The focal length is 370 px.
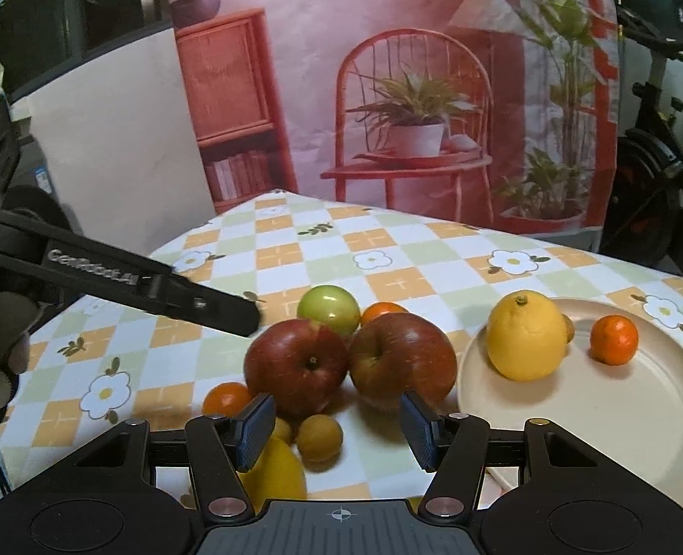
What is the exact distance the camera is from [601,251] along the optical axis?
1.158m

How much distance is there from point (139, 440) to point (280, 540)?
0.046 metres

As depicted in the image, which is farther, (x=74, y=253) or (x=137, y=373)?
(x=137, y=373)

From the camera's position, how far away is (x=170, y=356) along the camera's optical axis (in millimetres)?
298

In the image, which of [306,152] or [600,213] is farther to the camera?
[600,213]

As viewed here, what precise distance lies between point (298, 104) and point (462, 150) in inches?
16.94

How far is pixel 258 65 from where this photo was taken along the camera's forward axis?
0.720 meters

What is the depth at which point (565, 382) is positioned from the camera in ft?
0.705

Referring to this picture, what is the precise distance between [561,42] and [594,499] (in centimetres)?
115.4

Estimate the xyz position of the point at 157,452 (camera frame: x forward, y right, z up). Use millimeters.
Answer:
(79, -48, -44)

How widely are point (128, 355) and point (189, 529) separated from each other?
31.7 centimetres

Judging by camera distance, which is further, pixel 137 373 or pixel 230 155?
pixel 230 155

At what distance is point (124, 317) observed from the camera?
1.190 ft

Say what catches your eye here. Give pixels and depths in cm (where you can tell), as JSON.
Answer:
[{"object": "orange", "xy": [384, 309]}, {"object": "beige plate", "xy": [625, 436], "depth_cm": 16.5}, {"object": "large yellow citrus", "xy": [273, 475], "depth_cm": 14.2}, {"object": "small yellow fruit", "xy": [319, 436], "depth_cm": 19.2}, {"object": "lemon", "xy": [523, 337], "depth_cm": 19.6}, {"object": "green apple", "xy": [329, 307], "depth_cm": 26.9}]

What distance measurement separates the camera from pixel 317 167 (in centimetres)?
86.9

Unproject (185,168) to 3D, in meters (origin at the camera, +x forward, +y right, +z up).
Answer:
(1.090, -0.501, 0.363)

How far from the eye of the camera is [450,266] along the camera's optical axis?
0.375 m

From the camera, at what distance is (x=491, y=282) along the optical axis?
0.341m
